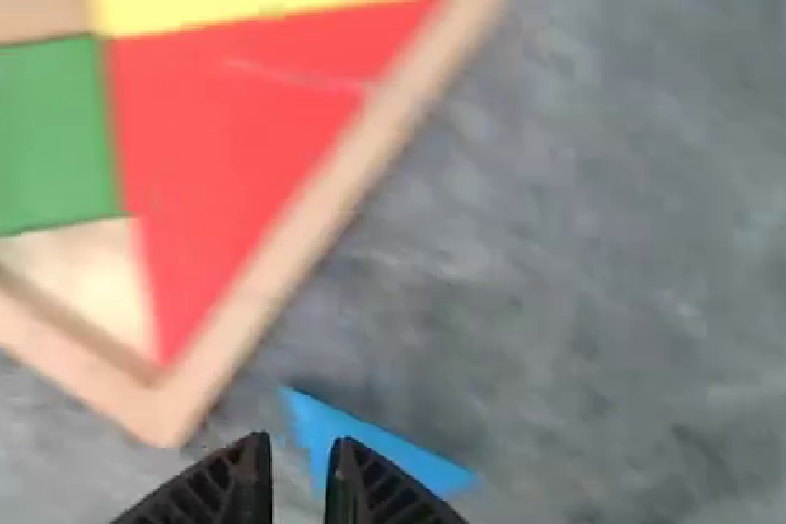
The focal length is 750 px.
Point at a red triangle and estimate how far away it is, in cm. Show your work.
Pixel: (229, 111)
Opposite edges: (112, 42), (304, 182)
Size in the image = √((304 - 112)² + (182 - 42)²) = 238 px
True size ≈ 4.7 cm
Distance from the camera = focal length · true size / size in the image = 750 · 4.7 / 238 = 14.8 cm
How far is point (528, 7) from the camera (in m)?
0.161
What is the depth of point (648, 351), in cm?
16.9
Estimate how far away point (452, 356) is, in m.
0.168
